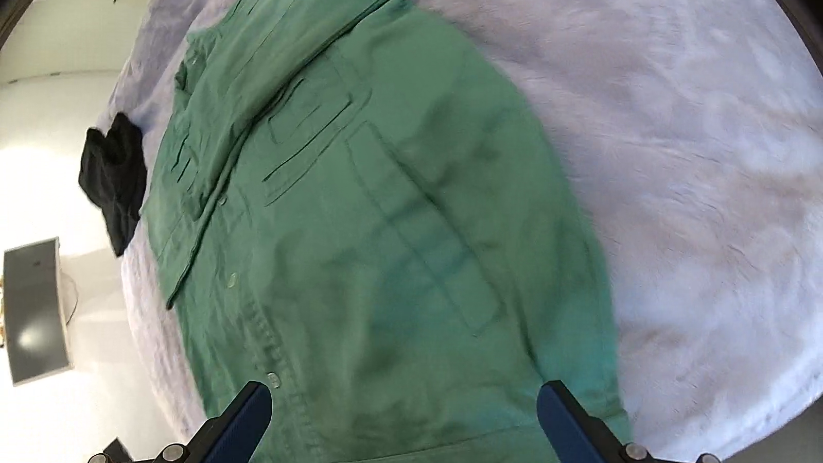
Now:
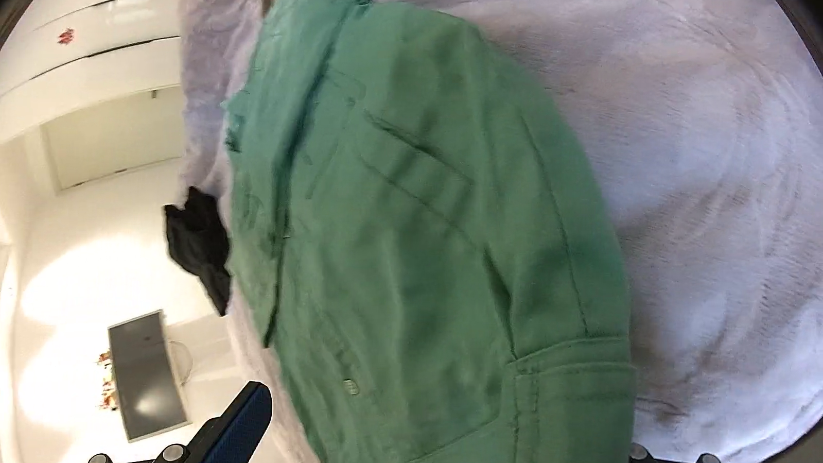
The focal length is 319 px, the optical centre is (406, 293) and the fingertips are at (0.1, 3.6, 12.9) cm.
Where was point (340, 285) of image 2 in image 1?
[289, 289]
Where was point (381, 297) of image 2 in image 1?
[337, 317]
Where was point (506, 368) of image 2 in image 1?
[469, 414]
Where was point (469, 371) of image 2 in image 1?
[426, 406]
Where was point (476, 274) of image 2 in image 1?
[449, 331]
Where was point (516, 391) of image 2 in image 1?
[473, 432]
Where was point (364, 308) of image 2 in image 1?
[316, 319]
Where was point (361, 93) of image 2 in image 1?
[365, 96]
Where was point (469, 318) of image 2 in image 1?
[431, 365]
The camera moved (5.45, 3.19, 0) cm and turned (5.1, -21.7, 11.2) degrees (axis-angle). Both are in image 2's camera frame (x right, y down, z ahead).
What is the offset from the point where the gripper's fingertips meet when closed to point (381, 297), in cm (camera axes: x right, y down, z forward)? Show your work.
In image 1: (337, 317)
Lens distortion: small
Corrected for the turn = (337, 317) rotated by (-5.1, 21.7, -11.2) degrees = (467, 347)
Parallax in x = 467 - 381 = 86 px
Pixels from centre = 467 - 406 = 61 px
Depth = (focal length * move right - pixels from centre * move ahead) / parallax = (319 * 5.45 - 61 * 0) / 86 = (1738.55 - 0) / 86 = 1738.55 / 86 = 20.2 cm
Right of the camera = (x - centre x) * depth / focal length = (381 - 406) * 20.2 / 319 = -1.6 cm
Down from the camera = (y - centre y) * depth / focal length = (297 - 293) * 20.2 / 319 = 0.3 cm
From the fingertips = (right, down, depth) - fingertips = (-1.6, 0.3, 20.2) - (0.1, 3.6, 12.9) = (-1.7, -3.3, 7.3) cm
Is that point where the fingertips would close? no
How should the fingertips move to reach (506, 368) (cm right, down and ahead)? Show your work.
In image 1: (469, 414)
Lens distortion: small
Corrected for the turn = (469, 414) rotated by (-5.1, 21.7, -11.2) degrees = (651, 443)
Parallax in x = 651 - 506 = 145 px
Pixels from centre = 651 - 406 = 245 px
Depth = (focal length * move right - pixels from centre * move ahead) / parallax = (319 * 5.45 - 245 * 0) / 145 = (1738.55 - 0) / 145 = 1738.55 / 145 = 12.0 cm
Right of the camera: about 4.0 cm
Down from the camera: about 3.0 cm
From the fingertips = (right, down, depth) - fingertips = (4.0, 3.0, 12.0) - (0.1, 3.6, 12.9) = (3.9, -0.6, -0.9) cm
Is that point where the fingertips would close? maybe
